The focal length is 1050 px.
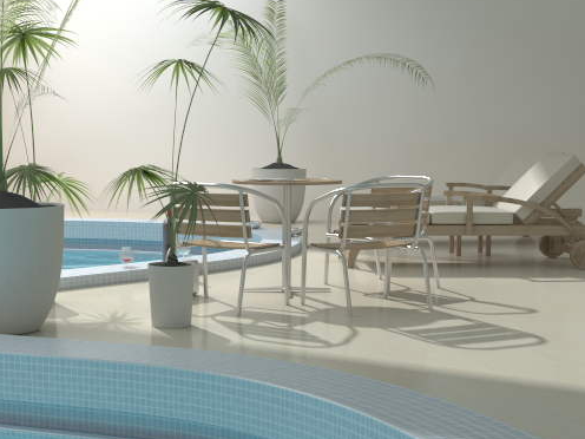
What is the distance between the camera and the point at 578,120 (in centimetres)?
1233

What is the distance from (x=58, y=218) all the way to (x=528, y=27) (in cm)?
854

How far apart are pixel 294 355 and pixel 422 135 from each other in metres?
8.47

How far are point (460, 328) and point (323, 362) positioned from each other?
3.80 ft

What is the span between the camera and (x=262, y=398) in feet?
12.7

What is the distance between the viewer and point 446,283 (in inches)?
285

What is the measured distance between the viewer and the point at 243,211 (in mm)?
5856

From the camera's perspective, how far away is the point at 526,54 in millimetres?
12465

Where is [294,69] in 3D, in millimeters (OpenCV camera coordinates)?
(16, -1910, 13356)

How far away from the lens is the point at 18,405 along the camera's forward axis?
175 inches

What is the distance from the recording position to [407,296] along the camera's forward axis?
660 cm

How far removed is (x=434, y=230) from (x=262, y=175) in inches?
177

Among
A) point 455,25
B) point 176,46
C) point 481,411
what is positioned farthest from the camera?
point 176,46

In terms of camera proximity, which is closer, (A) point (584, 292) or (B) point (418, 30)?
(A) point (584, 292)

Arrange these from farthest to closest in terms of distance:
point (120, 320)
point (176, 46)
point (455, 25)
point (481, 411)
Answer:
point (176, 46), point (455, 25), point (120, 320), point (481, 411)

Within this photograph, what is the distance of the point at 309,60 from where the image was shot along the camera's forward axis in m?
13.3

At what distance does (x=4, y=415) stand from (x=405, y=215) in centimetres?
264

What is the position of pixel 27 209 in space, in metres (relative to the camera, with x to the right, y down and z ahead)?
(-1.28, -0.05, 4.99)

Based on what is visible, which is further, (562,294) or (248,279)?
(248,279)

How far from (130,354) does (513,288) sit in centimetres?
344

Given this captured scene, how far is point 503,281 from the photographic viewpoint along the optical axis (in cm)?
738

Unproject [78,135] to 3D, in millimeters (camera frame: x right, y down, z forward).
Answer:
(-2984, -1177, 14405)

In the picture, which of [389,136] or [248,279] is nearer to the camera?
[248,279]
